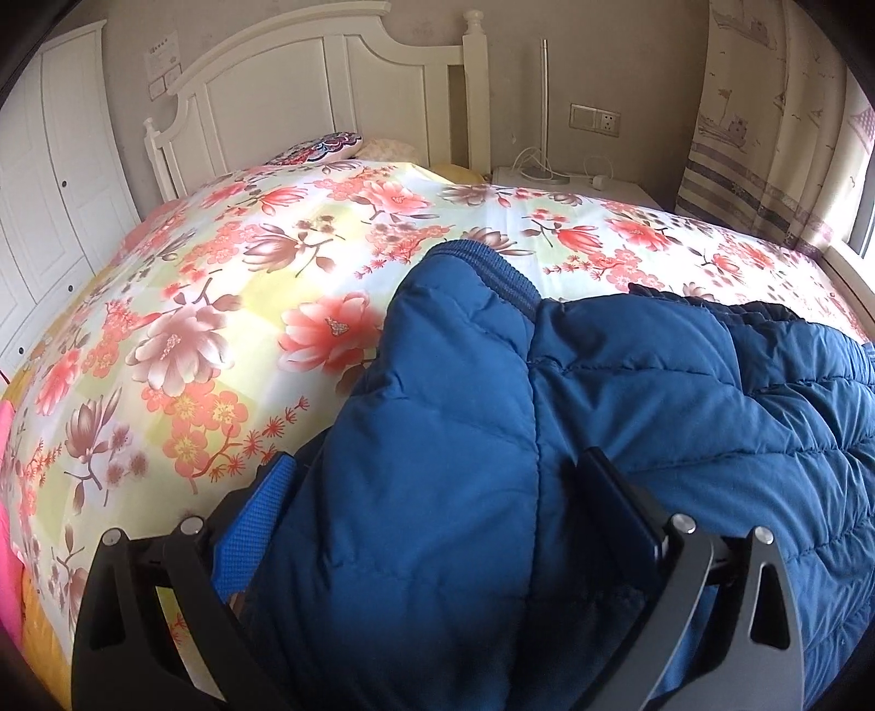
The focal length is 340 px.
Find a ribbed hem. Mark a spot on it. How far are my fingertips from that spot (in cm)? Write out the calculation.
Where the fingertips would meet: at (434, 448), depth ~ 13.1 cm
Ribbed hem: at (484, 260), depth ~ 16.4 cm
Forward = object depth - fingertip depth = 16.4 - 13.1 = 3.3 cm
Right of the fingertips ~ 2.5 cm
Down from the fingertips ~ -8.5 cm
Distance = sqrt(forward**2 + right**2 + down**2) = sqrt(3.3**2 + 2.5**2 + (-8.5)**2) = 9.5 cm
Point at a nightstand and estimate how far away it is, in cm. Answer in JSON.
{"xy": [618, 191], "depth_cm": 82.5}
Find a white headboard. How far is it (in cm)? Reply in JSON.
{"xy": [256, 104], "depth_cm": 84.3}
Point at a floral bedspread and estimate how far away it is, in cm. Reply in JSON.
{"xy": [232, 324], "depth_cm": 20.1}
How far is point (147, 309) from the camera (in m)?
0.19
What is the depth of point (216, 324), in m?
0.20
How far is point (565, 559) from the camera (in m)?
0.08
